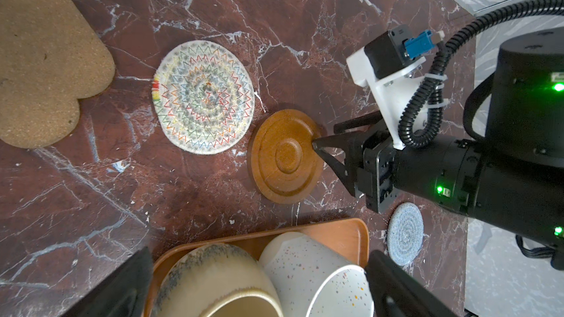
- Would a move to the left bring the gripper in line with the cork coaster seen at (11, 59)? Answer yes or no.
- Yes
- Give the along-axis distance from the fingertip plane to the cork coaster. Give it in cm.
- 10.6 cm
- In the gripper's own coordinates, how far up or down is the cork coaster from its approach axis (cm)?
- Up by 6.3 cm
